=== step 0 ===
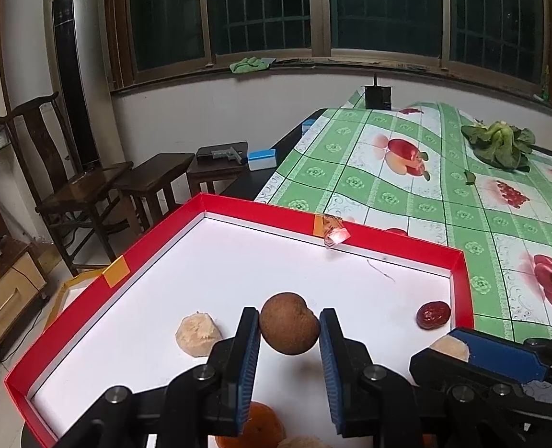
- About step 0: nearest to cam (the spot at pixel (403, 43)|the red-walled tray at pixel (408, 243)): red-walled tray at pixel (408, 243)
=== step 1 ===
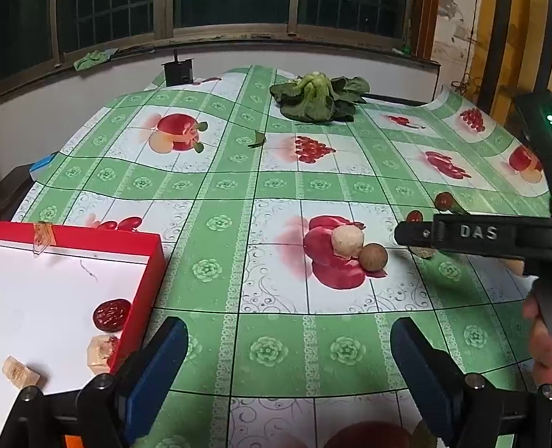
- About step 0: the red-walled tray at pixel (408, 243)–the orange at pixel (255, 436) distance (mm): 190
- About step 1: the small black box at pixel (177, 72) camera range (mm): 504
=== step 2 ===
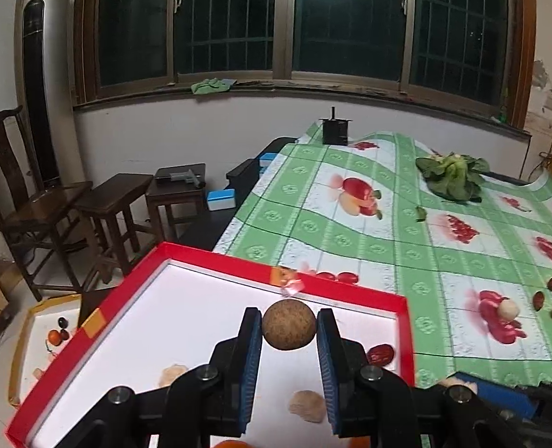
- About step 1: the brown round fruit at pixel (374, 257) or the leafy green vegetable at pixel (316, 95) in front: brown round fruit
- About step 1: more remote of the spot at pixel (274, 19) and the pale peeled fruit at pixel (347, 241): spot at pixel (274, 19)
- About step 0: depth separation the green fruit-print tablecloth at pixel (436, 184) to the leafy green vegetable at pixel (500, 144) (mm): 62
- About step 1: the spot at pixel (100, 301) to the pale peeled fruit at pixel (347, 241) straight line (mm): 189
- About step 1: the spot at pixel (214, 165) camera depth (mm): 355
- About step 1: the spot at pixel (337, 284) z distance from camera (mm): 209
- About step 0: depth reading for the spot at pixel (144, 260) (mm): 242
